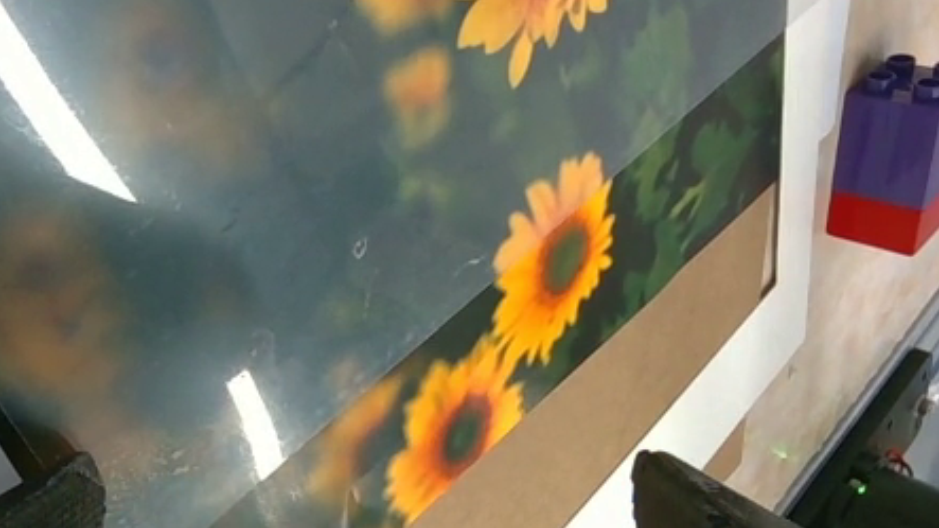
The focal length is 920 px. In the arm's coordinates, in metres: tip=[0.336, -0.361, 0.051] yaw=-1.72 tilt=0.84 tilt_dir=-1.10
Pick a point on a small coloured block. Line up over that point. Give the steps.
Small coloured block: pixel (870, 221)
Going straight down, the gripper lands at: (248, 409)
Error right in the image ≈ 0.268 m
Error up in the image ≈ -0.012 m (measured parallel to the ground, though from here the point appears above the landing spot)
Image right, in the arm's axes = (cos(yaw), sin(yaw)) = (cos(-1.72), sin(-1.72)) = (-0.149, -0.989)
Image up, in the arm's axes = (-sin(yaw), cos(yaw)) = (0.989, -0.149)
Move = error right × image right + error up × image up = 0.268 × (-0.149, -0.989) + (-0.012) × (0.989, -0.149) = (-0.052, -0.263) m
Goal = tip + move = (0.336, -0.361) + (-0.052, -0.263) = (0.284, -0.624) m
Distance to move = √((-0.052)² + (-0.263)²) = 0.268 m
Lined up already (within 0.02 m)? 0.268 ≥ 0.02, so no
